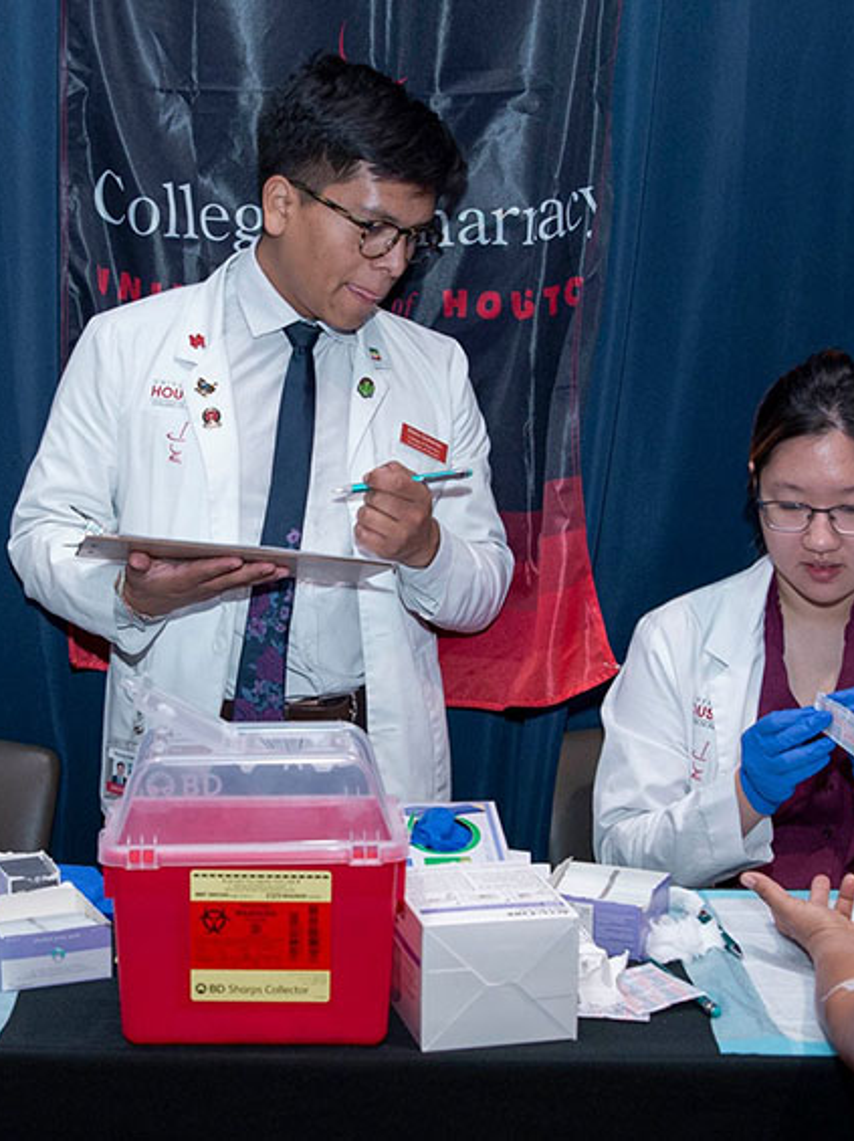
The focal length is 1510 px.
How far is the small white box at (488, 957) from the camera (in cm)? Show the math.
Opposite edges: (487, 863), (487, 1048)
Real span ~ 18.1 cm
Span in pixels = 1048 - 863 = 185 px
Depth = focal length * real span / span in pixels = 1510 * 18.1 / 185 = 147.7 cm
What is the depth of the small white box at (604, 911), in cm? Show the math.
Opposite edges: (554, 885), (671, 885)
Real span ~ 13.1 cm
Span in pixels = 671 - 554 = 117 px
Depth = focal length * real span / span in pixels = 1510 * 13.1 / 117 = 169.1 cm
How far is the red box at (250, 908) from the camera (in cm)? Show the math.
Opposite edges: (102, 872), (403, 872)
Real span ~ 29.1 cm
Span in pixels = 403 - 102 = 301 px
Depth = focal length * real span / span in pixels = 1510 * 29.1 / 301 = 146.0 cm
